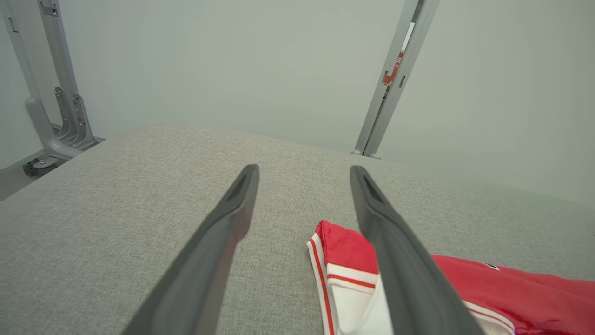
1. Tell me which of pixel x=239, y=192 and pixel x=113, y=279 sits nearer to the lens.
Pixel x=239, y=192.
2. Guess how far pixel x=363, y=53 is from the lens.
0.62m.
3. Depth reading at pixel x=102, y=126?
0.80m.
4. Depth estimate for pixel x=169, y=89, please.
0.72m.
